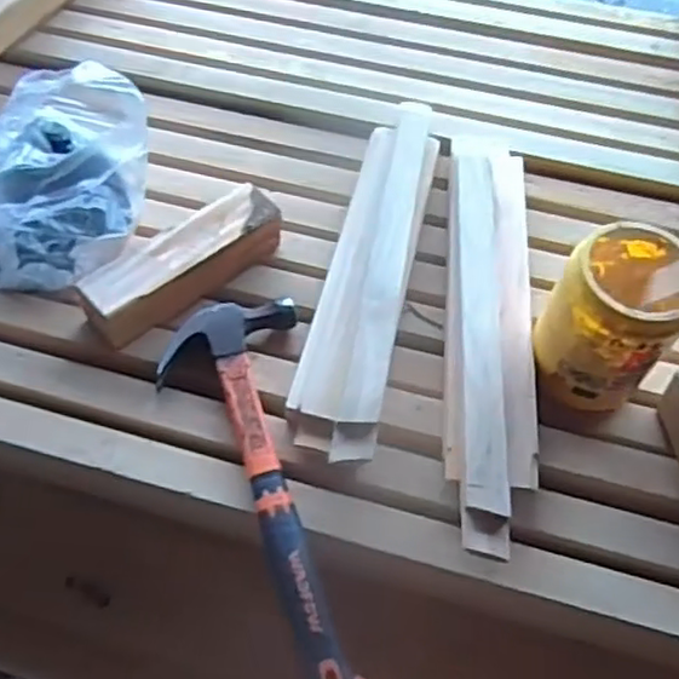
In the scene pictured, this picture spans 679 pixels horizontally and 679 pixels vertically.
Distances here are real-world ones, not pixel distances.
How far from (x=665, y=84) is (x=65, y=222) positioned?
2.138ft

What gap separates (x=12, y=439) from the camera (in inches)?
24.43

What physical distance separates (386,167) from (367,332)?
191 mm

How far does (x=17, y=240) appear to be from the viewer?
663mm

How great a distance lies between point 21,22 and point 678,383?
29.31 inches

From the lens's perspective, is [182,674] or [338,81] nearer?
[182,674]

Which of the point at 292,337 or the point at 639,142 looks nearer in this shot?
the point at 292,337

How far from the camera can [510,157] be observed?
76.7 cm

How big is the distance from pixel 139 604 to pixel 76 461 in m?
0.136

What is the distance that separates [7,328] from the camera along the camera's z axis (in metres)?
0.667

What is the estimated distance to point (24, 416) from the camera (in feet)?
2.052

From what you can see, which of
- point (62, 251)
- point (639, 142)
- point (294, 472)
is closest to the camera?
point (294, 472)

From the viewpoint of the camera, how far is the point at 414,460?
2.034ft

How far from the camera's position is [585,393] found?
63.2 centimetres

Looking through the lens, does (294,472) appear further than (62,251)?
No

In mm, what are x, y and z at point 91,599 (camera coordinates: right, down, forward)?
(-211, 219, 667)

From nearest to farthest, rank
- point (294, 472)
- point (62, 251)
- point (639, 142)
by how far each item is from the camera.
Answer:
1. point (294, 472)
2. point (62, 251)
3. point (639, 142)

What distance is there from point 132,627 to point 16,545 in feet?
0.413

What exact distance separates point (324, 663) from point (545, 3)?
2.535 ft

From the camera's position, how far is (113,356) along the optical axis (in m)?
0.650

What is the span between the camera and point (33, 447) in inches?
24.42

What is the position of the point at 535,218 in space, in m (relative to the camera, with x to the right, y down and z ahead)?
(0.185, -0.115, 0.737)

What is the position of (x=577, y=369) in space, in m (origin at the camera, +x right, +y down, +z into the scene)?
(0.180, 0.022, 0.604)
